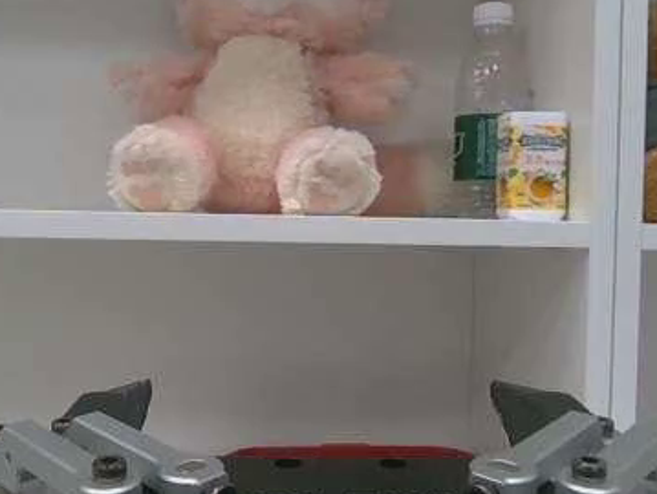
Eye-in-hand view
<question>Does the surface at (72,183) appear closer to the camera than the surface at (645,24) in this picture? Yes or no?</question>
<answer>no</answer>
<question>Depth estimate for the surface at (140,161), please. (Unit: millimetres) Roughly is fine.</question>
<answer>492 mm</answer>
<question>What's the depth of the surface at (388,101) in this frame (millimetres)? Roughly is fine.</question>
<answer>584 mm</answer>
